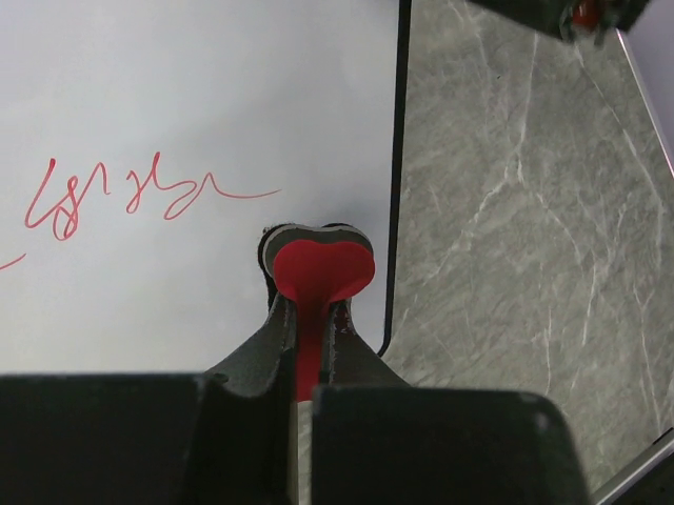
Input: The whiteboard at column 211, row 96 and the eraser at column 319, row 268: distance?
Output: 9.5cm
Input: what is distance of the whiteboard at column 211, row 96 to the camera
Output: 17.2cm
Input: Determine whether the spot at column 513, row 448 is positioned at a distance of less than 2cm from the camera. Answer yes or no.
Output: No
